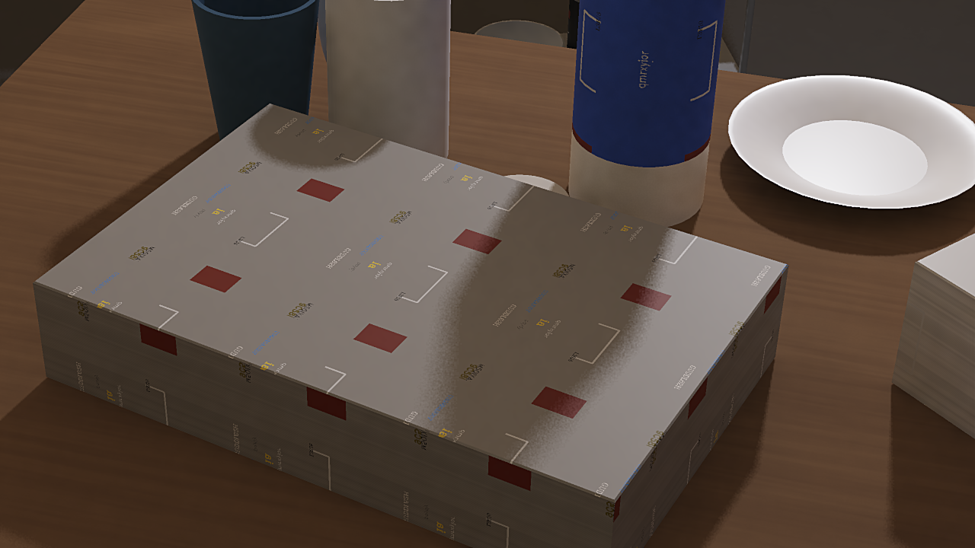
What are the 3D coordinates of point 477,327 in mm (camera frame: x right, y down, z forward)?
(-5, 24, 828)

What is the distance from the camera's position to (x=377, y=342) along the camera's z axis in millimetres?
817

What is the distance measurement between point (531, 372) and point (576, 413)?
33 millimetres

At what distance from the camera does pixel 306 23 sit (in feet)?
3.305

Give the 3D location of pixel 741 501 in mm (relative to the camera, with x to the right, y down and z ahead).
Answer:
(114, 102, 822)

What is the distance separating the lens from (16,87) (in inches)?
43.68

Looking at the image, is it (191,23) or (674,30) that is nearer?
(674,30)

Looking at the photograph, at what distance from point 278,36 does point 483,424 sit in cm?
31.7

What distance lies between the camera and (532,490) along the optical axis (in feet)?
2.480

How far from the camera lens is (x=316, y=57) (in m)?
1.150

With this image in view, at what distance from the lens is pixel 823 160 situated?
1056 millimetres

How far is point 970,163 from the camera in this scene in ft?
3.408

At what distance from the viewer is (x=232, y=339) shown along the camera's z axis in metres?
0.817

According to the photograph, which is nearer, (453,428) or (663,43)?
(453,428)

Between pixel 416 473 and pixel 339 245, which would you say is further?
pixel 339 245

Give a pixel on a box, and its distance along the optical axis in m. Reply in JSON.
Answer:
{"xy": [418, 333], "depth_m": 0.824}

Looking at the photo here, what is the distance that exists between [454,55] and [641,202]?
0.722 ft

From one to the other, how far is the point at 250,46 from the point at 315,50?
16.2cm
